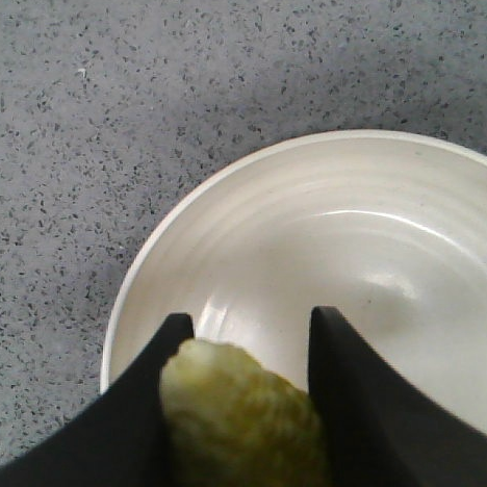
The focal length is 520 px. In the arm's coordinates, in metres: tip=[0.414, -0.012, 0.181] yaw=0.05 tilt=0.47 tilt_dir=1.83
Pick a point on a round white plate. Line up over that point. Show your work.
Round white plate: pixel (461, 271)
Where the gripper would land: (249, 344)
Gap right in the image ~ 0.079 m
Gap up in the image ~ 0.015 m
Image right, in the arm's axes = (cos(yaw), sin(yaw)) = (cos(0.05), sin(0.05)) = (0.999, 0.050)
Image up, in the arm's axes = (-sin(yaw), cos(yaw)) = (-0.050, 0.999)
Move = gap right * image right + gap up * image up = 0.079 * (0.999, 0.050) + 0.015 * (-0.050, 0.999) = (0.078, 0.019) m
Goal = tip + move = (0.414, -0.012) + (0.078, 0.019) = (0.492, 0.007) m
Length of the move = sqrt(0.078**2 + 0.019**2) = 0.080 m
Already lined up (within 0.02 m)? 0.080 >= 0.02, so no
